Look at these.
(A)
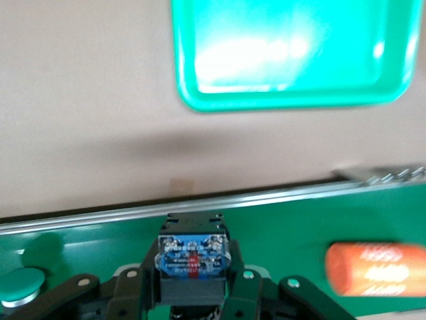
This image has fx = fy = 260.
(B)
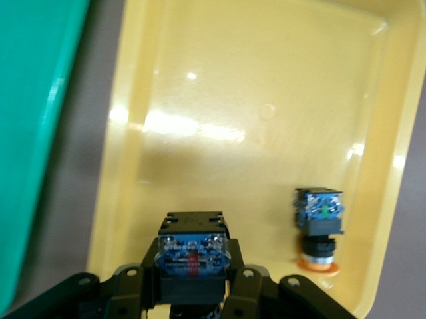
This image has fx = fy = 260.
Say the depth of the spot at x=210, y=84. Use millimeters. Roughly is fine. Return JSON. {"answer_mm": 234}
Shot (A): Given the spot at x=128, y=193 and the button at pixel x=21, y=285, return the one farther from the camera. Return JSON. {"answer": "spot at x=128, y=193"}
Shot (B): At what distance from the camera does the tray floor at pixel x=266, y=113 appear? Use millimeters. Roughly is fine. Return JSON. {"answer_mm": 244}
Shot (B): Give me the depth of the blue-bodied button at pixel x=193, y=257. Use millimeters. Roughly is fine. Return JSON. {"answer_mm": 124}
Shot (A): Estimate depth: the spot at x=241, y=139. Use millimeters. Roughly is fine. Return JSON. {"answer_mm": 306}
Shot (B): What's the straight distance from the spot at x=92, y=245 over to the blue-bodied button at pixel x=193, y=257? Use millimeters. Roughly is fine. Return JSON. {"answer_mm": 120}
